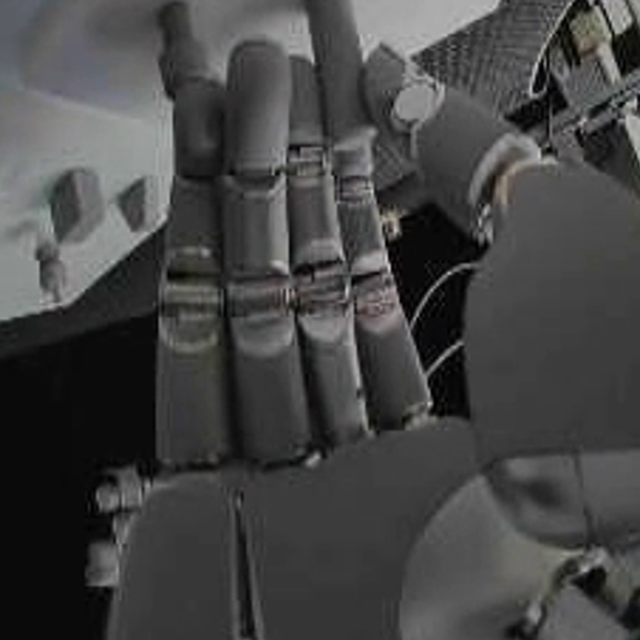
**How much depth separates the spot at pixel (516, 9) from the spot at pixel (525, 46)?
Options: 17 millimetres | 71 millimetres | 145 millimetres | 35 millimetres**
71 millimetres

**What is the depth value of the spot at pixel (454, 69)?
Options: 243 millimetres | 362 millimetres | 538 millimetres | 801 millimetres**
243 millimetres

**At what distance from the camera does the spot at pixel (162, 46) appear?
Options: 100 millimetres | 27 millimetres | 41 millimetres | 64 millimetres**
100 millimetres

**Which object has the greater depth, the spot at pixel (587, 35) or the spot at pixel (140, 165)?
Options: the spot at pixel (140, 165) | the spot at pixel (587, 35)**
the spot at pixel (587, 35)

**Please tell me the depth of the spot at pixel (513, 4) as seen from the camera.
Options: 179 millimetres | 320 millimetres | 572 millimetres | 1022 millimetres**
179 millimetres

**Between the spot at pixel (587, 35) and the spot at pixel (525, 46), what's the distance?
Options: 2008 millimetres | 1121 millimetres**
1121 millimetres

